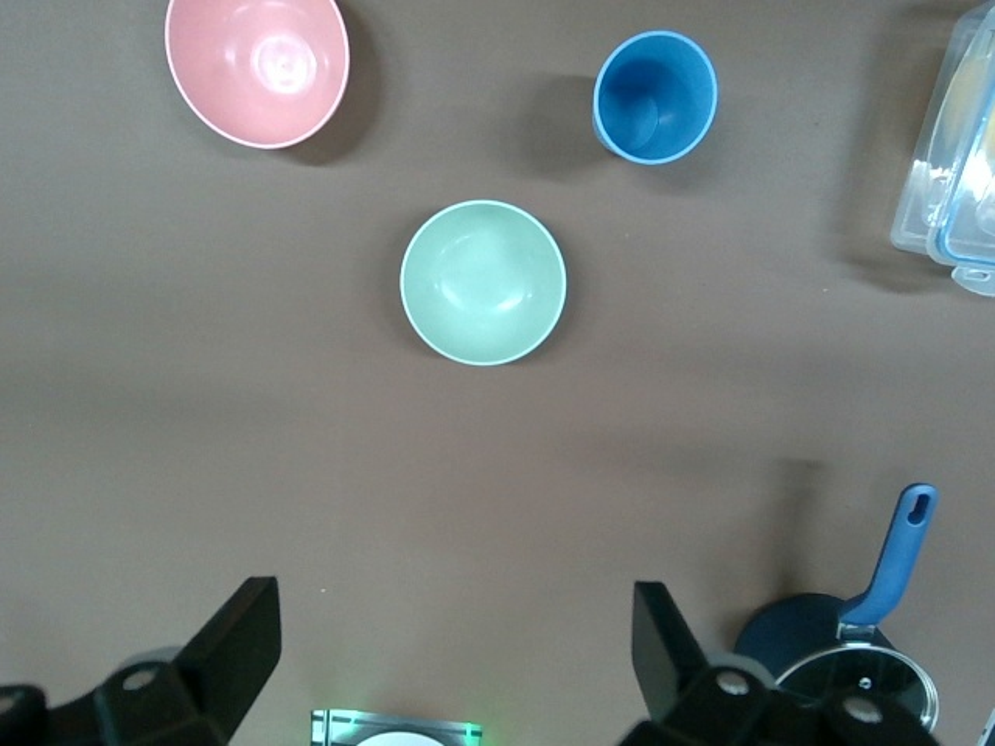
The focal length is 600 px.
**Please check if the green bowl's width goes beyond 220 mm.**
no

